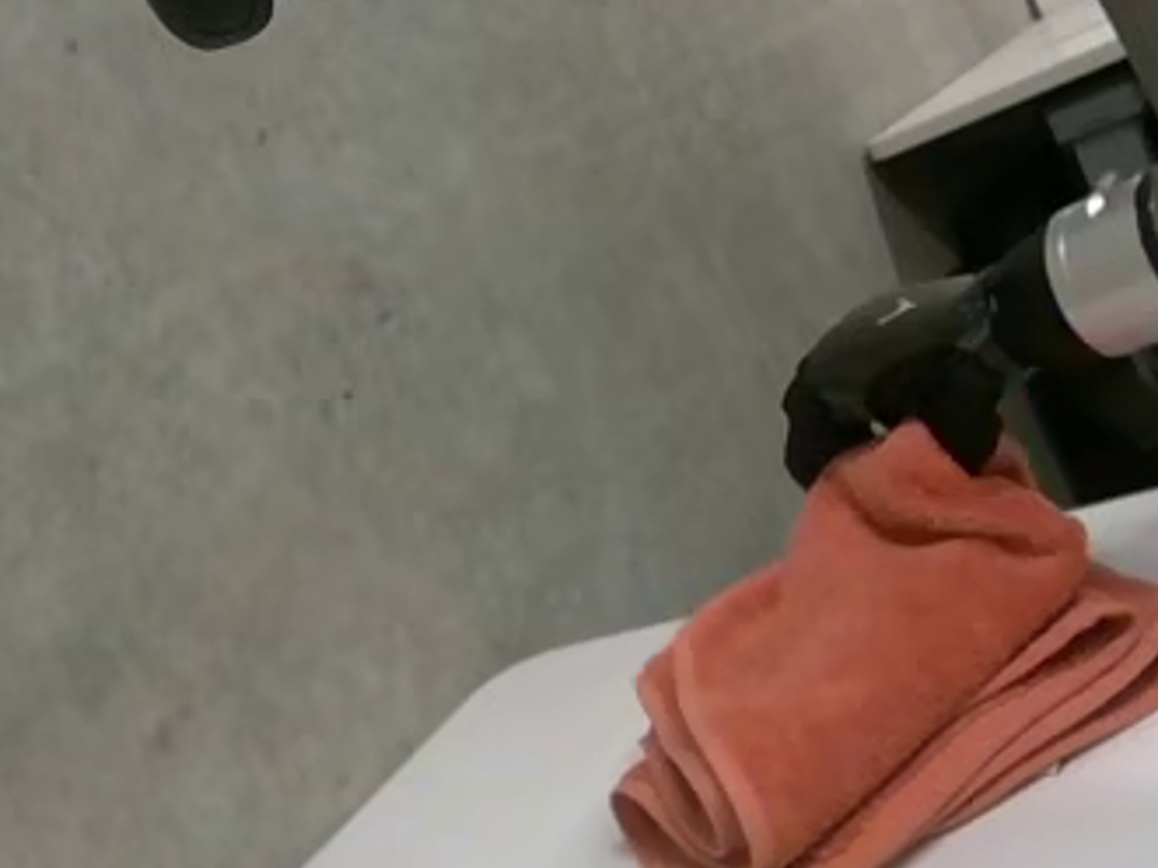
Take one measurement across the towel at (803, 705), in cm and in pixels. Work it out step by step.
Physical span ≈ 22.3 cm
Opposite edges: (617, 821), (1081, 533)
Apparent span = √((1081 − 617)² + (821 − 533)²) = 546 px
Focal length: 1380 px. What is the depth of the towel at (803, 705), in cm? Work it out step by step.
Distance = focal length × physical span / apparent span = 1380 × 22.3 / 546 = 56.4 cm
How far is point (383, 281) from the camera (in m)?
0.95
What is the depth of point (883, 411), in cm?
58.2
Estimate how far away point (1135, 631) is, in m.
0.53
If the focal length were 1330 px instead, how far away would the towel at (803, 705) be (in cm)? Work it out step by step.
Distance = focal length × physical span / apparent span = 1330 × 22.3 / 546 = 54.3 cm
